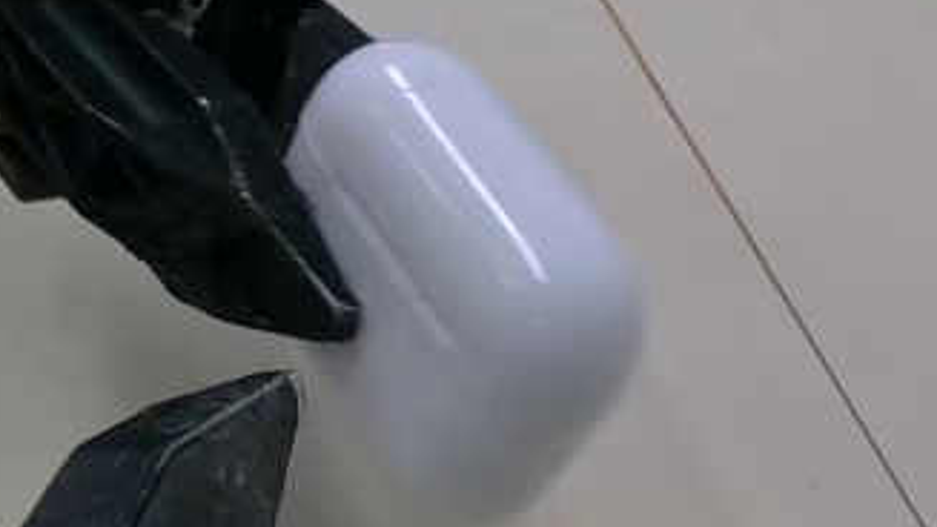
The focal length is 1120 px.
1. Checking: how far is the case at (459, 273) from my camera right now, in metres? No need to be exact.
0.11
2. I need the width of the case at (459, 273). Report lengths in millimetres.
29
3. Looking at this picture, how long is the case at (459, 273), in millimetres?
50
